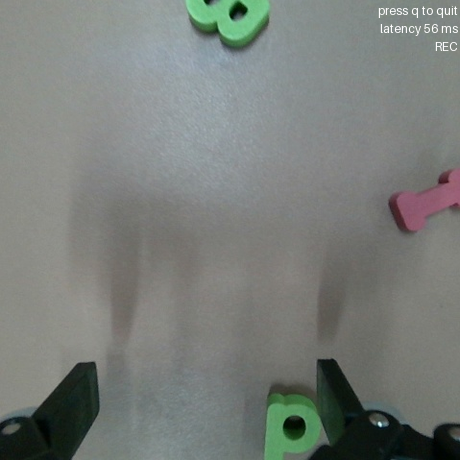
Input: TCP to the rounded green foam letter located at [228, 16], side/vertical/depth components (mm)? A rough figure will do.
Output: Approximately 9 mm to the right, 147 mm up and 2 mm forward.
